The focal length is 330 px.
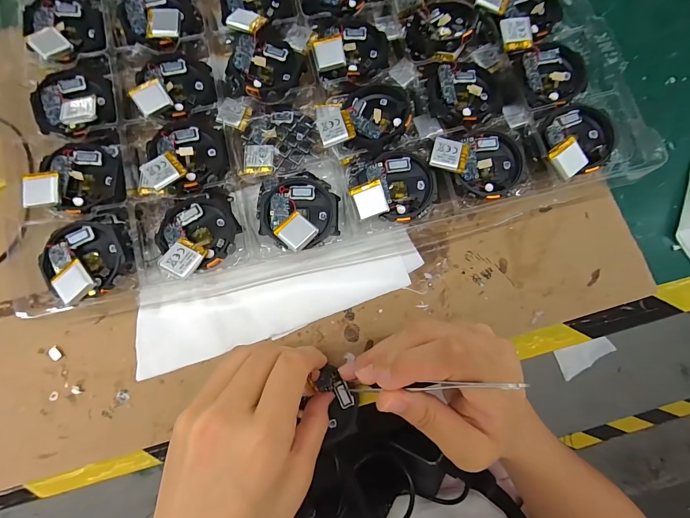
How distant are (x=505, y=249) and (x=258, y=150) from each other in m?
0.202

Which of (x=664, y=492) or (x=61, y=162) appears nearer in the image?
(x=61, y=162)

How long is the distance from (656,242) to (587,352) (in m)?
0.953

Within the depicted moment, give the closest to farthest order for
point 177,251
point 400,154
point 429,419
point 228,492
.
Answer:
point 228,492 < point 429,419 < point 177,251 < point 400,154

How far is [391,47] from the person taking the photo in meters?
0.257

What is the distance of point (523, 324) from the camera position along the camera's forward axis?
0.240m

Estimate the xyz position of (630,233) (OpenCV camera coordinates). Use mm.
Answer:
(222, -20, 253)

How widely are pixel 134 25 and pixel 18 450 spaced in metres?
0.309

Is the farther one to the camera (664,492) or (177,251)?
(664,492)

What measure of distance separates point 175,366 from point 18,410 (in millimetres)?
106

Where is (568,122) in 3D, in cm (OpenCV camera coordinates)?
(15.8, -9.6, 23.0)

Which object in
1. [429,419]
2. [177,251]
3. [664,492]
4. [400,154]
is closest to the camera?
[429,419]

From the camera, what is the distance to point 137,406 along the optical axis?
0.745ft

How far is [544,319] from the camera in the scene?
0.241 m

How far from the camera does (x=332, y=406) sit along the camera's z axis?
22.9 centimetres

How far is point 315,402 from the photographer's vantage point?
211mm

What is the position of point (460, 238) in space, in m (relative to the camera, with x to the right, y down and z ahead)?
(0.090, -0.016, 0.254)

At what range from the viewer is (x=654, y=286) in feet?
0.808

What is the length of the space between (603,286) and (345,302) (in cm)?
19.5

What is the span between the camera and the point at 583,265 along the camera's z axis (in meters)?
0.250

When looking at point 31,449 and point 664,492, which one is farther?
point 664,492

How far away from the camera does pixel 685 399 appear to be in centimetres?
100.1

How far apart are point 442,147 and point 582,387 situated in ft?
3.612
